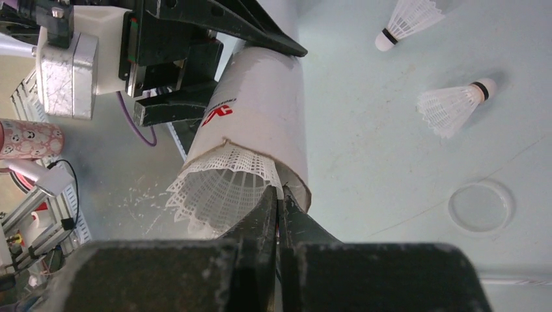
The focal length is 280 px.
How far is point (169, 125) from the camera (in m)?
0.547
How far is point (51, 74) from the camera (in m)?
0.146
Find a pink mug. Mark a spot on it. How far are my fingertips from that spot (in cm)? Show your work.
Where the fingertips would meet: pixel (276, 190), depth ≈ 14.9 cm
Pink mug: pixel (31, 140), depth ≈ 62.5 cm
Forward = object depth - fingertip depth = 62.5 - 14.9 = 47.6 cm
Right of the fingertips ≈ -55.6 cm
Down from the fingertips ≈ -5.5 cm
Total distance = sqrt(forward^2 + right^2 + down^2) = sqrt(47.6^2 + (-55.6)^2 + (-5.5)^2) = 73.4 cm
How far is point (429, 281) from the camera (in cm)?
3.1
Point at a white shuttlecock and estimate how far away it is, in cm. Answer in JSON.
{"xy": [416, 14], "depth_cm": 33.7}
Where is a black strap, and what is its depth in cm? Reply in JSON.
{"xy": [394, 40], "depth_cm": 36.8}
